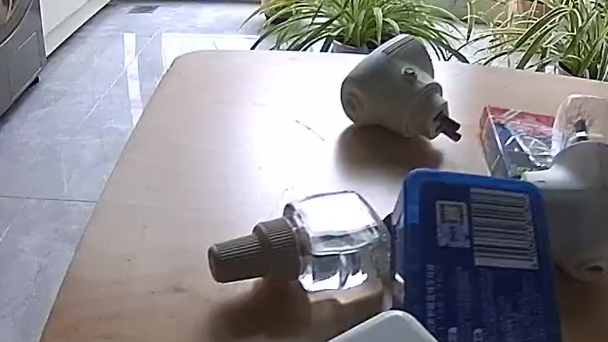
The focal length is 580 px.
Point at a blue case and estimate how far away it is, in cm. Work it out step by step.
Location: (470, 248)
Endpoints: (392, 293), (553, 277)
Size in the image = √((553 - 392)² + (293 - 277)²) = 162 px
Physical size ≈ 6.1 cm
Distance from the camera = focal length × physical size / size in the image = 580 × 6.1 / 162 = 21.8 cm
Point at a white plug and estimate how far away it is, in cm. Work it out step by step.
Location: (392, 90)
Endpoints: (351, 120), (437, 83)
Size in the image = √((437 - 351)² + (120 - 83)²) = 94 px
Physical size ≈ 6.0 cm
Distance from the camera = focal length × physical size / size in the image = 580 × 6.0 / 94 = 37.0 cm
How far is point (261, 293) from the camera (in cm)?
24.9
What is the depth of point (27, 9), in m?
0.949
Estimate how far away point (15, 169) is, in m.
0.922
